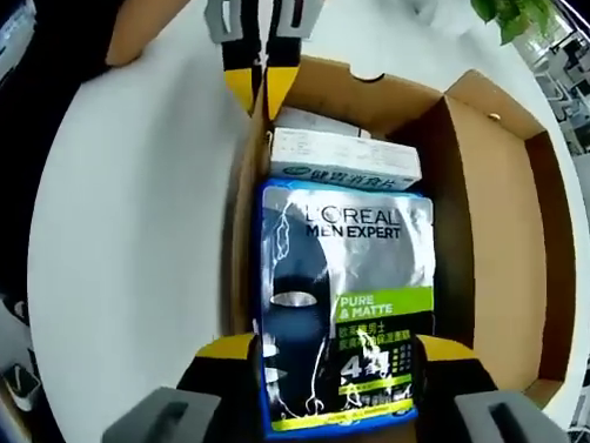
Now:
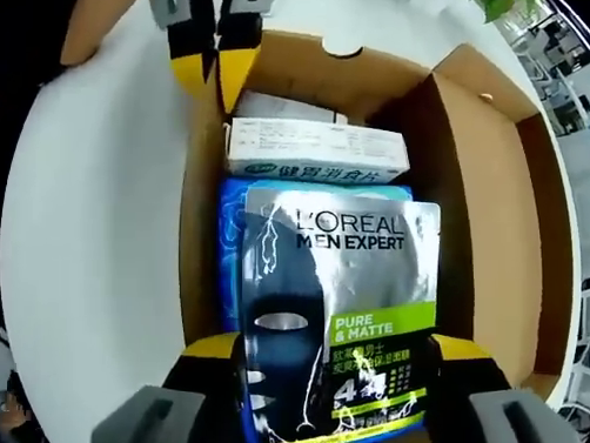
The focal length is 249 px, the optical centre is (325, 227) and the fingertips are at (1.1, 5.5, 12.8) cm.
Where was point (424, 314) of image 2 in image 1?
[421, 298]
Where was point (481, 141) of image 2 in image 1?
[488, 156]
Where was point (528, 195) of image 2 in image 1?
[534, 208]
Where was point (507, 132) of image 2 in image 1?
[514, 148]
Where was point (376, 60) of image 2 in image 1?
[396, 85]
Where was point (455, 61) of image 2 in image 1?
[464, 85]
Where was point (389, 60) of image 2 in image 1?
[406, 85]
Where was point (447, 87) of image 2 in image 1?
[457, 108]
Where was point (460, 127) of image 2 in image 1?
[466, 143]
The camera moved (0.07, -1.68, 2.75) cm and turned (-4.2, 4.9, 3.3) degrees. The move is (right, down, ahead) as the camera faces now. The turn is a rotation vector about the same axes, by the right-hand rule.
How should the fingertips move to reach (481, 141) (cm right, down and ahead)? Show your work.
In image 1: (488, 156)
Lens distortion: too large to triangulate
Depth by eye ≈ 16.6 cm
Right of the camera ≈ 12.8 cm
Down from the camera ≈ -7.0 cm
Offset = (right, down, depth) - fingertips = (12.8, -7.0, 16.6) - (1.1, 5.5, 12.8) = (11.7, -12.5, 3.8) cm
Would closing now pinch that exact spot? no
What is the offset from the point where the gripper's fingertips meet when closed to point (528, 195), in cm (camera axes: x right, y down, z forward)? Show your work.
In image 1: (534, 208)
Lens distortion: too large to triangulate
Depth by eye ≈ 19.4 cm
Right of the camera ≈ 21.2 cm
Down from the camera ≈ -3.3 cm
Offset = (right, down, depth) - fingertips = (21.2, -3.3, 19.4) - (1.1, 5.5, 12.8) = (20.1, -8.8, 6.6) cm
Would closing now pinch that exact spot? no
